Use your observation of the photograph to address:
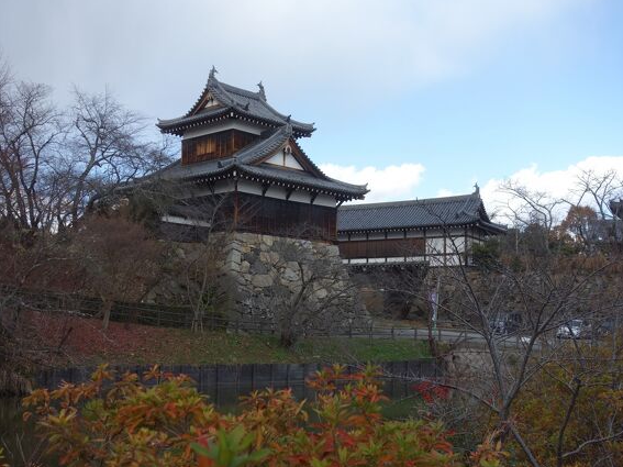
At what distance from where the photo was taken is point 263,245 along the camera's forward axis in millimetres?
22490

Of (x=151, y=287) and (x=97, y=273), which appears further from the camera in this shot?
(x=151, y=287)

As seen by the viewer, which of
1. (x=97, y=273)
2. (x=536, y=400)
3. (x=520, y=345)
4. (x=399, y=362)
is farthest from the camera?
(x=399, y=362)

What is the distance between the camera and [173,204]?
850 inches

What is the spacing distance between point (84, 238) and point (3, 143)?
146 inches

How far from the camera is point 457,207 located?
29.8 meters

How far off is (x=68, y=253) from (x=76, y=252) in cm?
24

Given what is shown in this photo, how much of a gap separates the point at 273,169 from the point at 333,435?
21009 mm

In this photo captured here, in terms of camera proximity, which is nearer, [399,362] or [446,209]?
[399,362]

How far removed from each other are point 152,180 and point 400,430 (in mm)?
19971

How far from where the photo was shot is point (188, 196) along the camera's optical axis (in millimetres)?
22735

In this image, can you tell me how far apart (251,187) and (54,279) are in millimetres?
7966

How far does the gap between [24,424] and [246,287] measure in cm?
1164

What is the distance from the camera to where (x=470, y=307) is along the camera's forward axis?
5568 mm

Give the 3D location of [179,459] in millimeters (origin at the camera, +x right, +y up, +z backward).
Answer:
(-514, -883, -2509)

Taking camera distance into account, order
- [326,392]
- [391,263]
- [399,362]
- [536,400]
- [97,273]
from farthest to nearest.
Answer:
[391,263] > [399,362] > [97,273] > [536,400] > [326,392]

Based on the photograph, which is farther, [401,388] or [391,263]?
[391,263]

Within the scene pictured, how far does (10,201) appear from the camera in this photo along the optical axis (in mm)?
16649

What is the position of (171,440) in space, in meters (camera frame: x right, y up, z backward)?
(-0.52, -0.77, -2.40)

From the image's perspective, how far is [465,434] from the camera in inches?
288

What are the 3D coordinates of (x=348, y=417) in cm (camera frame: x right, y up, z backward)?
(15, -73, -255)

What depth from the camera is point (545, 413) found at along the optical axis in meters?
5.95

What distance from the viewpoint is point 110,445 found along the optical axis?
8.92ft
